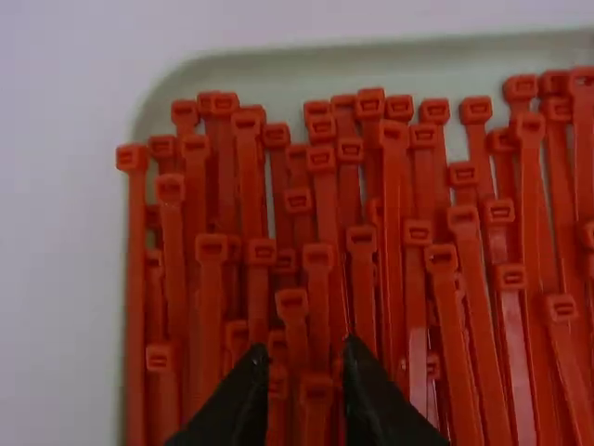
Prompt: What do the fingertips have to move, sideways, up/down and forward/back, to reach the pale tray at pixel x=278, y=70? Give it in inches.
Response: 0.4 to the left; 2.6 up; 2.8 forward

